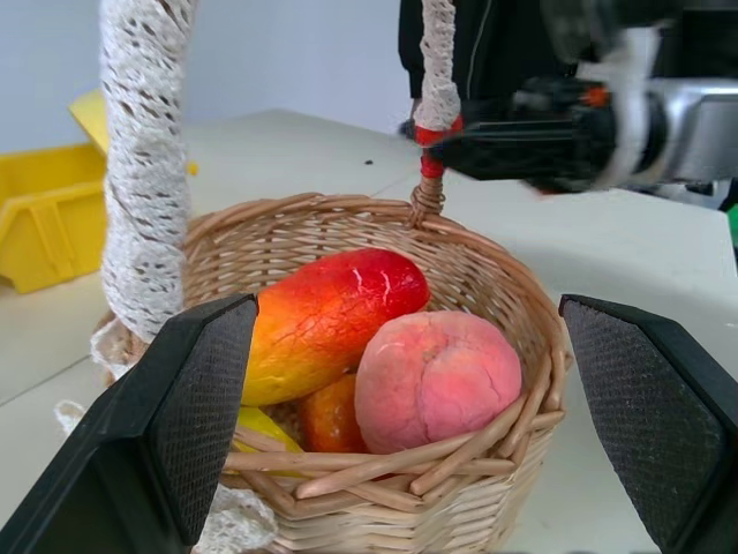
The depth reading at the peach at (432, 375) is 160 millimetres.
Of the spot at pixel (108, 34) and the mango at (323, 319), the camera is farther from the mango at (323, 319).
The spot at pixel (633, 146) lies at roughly 211 millimetres from the camera.
